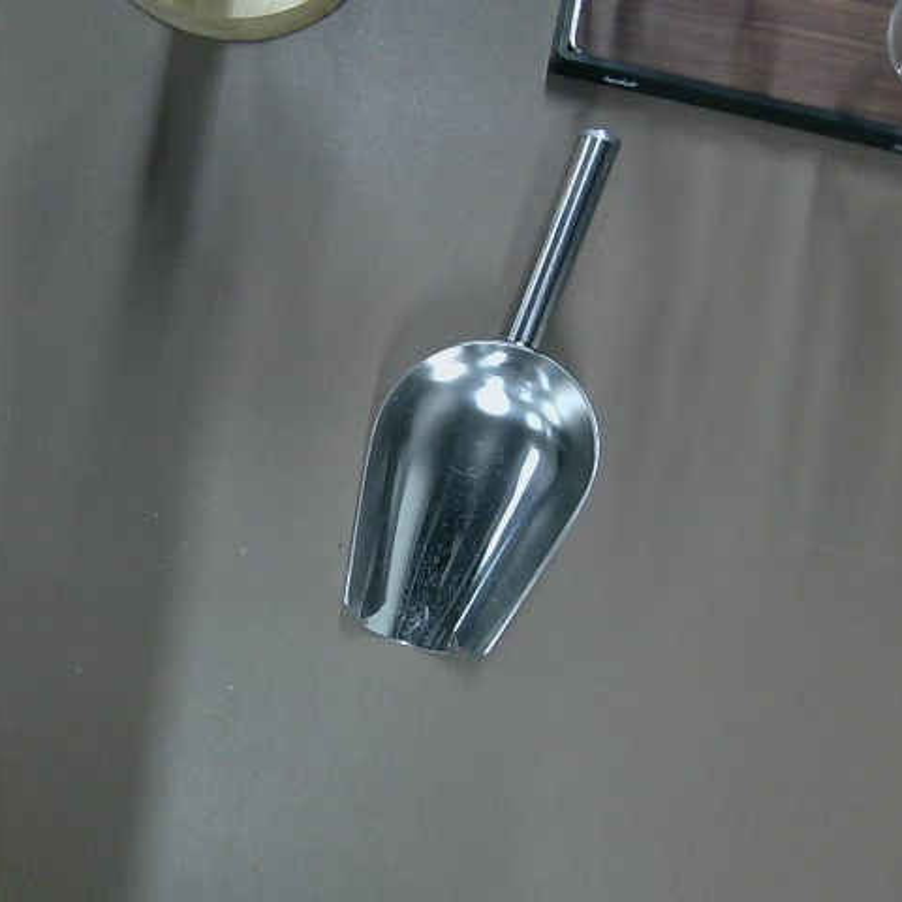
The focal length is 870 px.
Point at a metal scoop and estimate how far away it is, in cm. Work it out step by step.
Position in the image: (485, 442)
Edges: (442, 351), (599, 449)
Span in the image = √((599 − 442)² + (449 − 351)²) = 185 px
True span ≈ 7.9 cm
Depth = focal length × true span ÷ span in the image = 870 × 7.9 ÷ 185 = 37.2 cm
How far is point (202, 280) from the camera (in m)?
0.403
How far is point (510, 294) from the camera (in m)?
0.412
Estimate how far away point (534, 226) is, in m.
0.412
